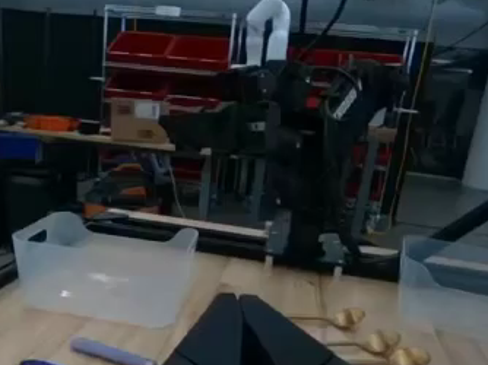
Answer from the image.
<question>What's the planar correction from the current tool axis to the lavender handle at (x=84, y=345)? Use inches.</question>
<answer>5.0 inches left; 7.9 inches down.</answer>
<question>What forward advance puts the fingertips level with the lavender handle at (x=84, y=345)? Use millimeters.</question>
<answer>304 millimeters.</answer>
